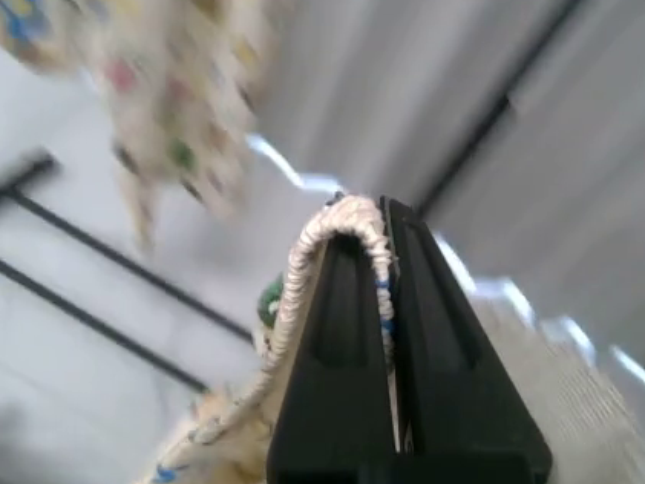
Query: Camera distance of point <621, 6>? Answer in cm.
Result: roughly 80.6 cm
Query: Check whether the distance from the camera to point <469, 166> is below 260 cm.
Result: yes
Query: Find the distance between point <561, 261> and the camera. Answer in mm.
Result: roughly 1192 mm
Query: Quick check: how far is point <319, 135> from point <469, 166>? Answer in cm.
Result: roughly 36.8 cm
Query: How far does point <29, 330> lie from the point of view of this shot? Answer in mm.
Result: roughly 892 mm
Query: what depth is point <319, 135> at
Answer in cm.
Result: roughly 122.1 cm
